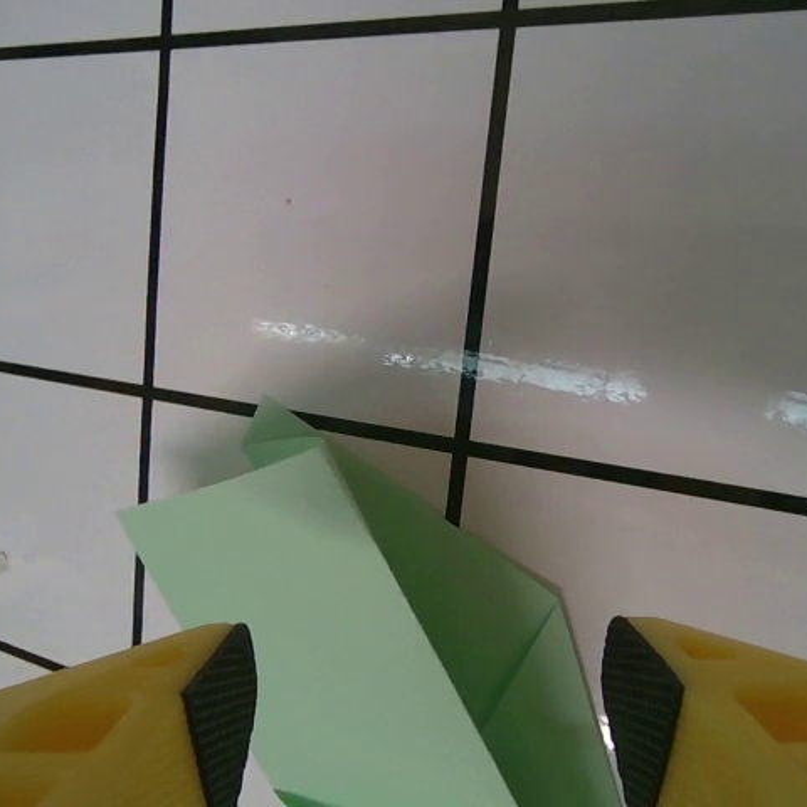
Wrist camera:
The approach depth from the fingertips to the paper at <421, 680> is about three centimetres.
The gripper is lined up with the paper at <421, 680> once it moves zero centimetres left and four centimetres down.
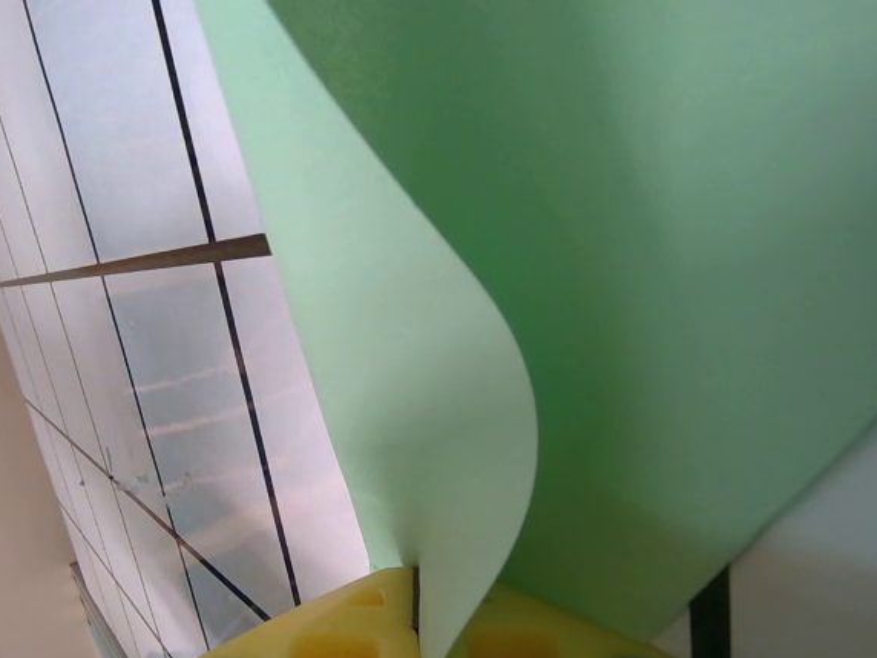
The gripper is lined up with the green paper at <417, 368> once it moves zero centimetres left and four centimetres up.
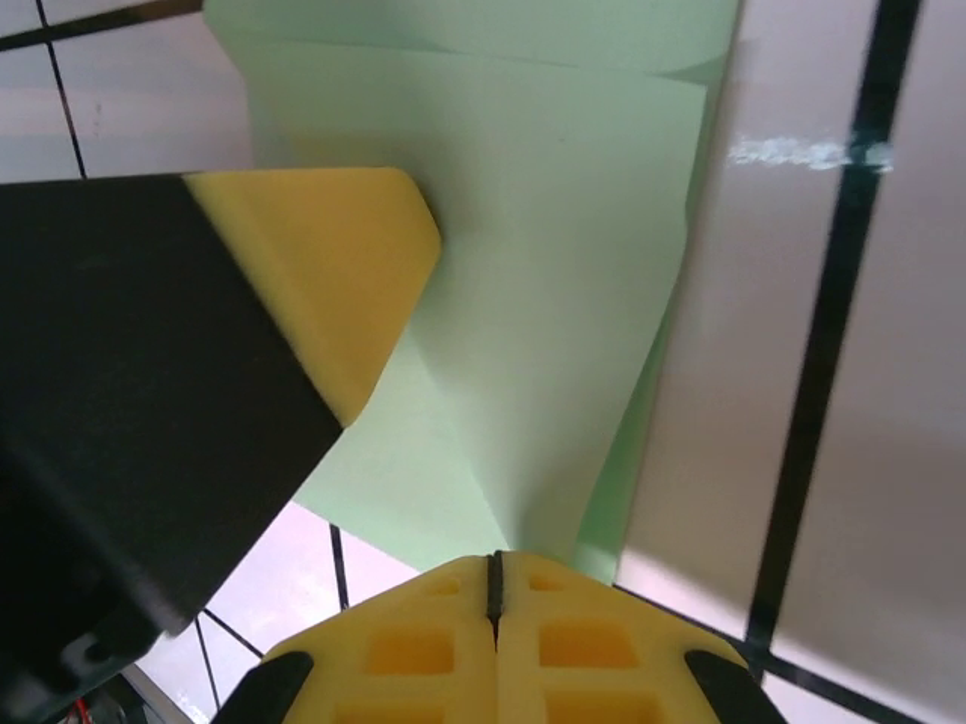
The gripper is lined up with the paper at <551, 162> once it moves one centimetre right and six centimetres up.
